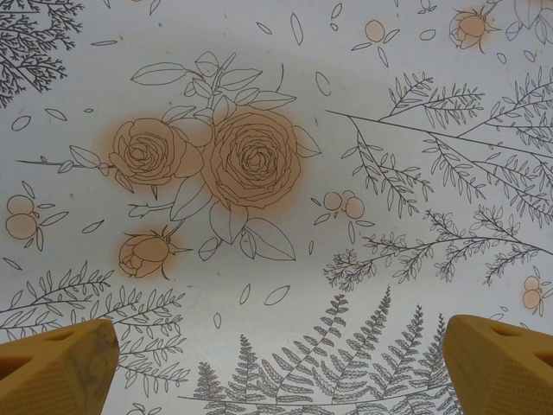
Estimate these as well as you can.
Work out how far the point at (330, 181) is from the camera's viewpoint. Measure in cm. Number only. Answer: 14.6
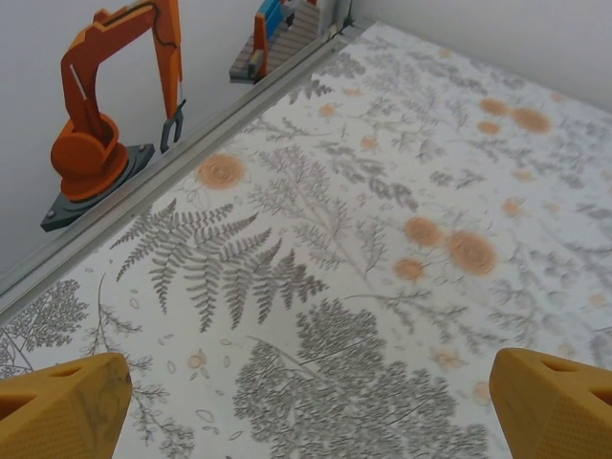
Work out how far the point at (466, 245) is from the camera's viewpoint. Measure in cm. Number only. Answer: 30.2
